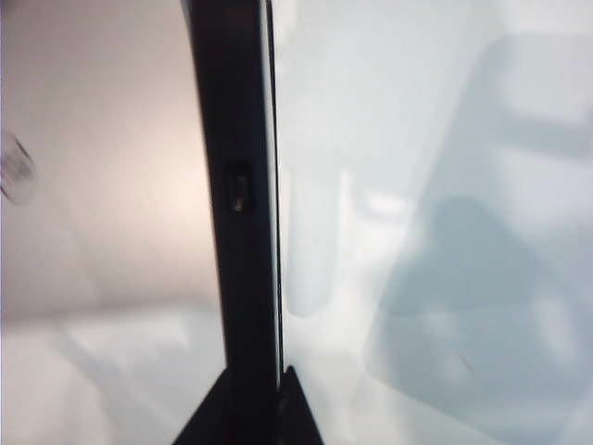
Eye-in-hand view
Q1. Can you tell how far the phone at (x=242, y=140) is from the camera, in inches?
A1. 2.5 in

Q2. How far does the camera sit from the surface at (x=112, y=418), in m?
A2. 0.297 m

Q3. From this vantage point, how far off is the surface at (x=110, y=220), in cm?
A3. 25.5 cm

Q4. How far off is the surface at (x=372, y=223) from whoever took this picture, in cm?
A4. 20.7 cm

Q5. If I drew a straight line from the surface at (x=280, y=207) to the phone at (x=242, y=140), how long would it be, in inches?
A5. 6.5 in

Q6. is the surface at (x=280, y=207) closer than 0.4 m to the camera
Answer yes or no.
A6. Yes

